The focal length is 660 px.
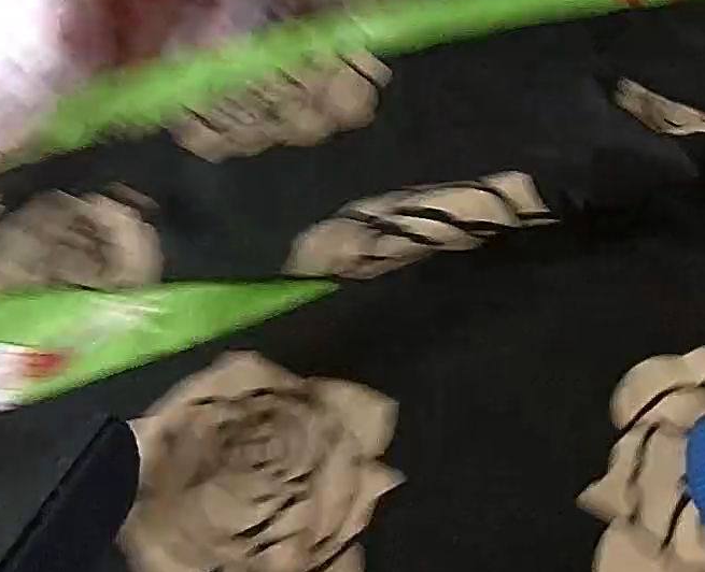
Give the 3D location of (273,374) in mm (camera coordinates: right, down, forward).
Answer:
(-37, 42, 309)

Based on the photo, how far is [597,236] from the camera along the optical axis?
0.305 meters

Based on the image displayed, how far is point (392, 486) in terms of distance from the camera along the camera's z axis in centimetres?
25.6

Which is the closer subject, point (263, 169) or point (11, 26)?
point (263, 169)

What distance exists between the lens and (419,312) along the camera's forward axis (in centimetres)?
30.8

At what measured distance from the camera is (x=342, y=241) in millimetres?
342

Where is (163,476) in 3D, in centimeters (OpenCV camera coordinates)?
(-8.7, 8.7, 28.2)

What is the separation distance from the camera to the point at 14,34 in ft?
3.614

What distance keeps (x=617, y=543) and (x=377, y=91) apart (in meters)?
0.363

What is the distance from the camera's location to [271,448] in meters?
0.282

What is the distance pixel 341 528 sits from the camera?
24.9 centimetres

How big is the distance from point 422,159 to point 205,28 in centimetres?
94.4

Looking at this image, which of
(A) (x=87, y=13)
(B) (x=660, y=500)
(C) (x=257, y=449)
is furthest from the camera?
(A) (x=87, y=13)

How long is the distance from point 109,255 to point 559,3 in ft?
1.307

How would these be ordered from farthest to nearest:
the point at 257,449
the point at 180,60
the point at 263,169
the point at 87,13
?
the point at 87,13, the point at 180,60, the point at 263,169, the point at 257,449

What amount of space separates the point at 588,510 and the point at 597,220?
0.482ft

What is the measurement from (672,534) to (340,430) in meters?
0.143

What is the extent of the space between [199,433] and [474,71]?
0.315 meters

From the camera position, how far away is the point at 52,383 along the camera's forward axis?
0.348 m

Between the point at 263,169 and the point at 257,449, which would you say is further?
the point at 263,169

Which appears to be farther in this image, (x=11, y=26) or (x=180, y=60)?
(x=11, y=26)

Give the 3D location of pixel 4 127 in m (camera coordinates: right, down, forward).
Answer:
(-0.561, -0.238, 0.926)

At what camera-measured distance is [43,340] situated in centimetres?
37.5
